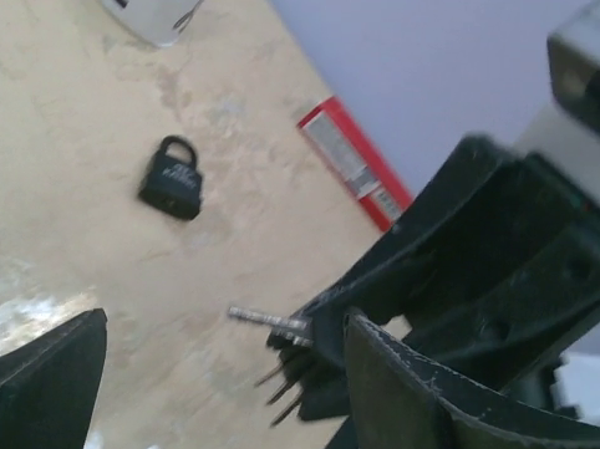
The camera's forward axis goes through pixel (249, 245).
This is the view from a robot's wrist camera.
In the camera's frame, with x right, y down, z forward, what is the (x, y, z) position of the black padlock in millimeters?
(-69, -50, 431)
